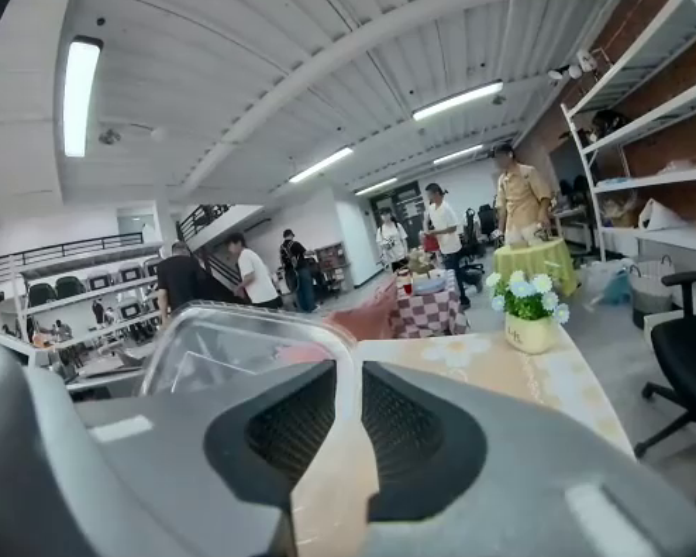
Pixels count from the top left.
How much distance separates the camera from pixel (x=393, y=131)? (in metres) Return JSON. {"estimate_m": 3.05}
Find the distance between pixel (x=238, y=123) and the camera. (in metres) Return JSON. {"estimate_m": 1.90}
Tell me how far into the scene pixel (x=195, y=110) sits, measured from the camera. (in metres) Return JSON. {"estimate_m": 1.52}
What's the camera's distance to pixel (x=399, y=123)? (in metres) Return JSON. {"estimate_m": 2.90}
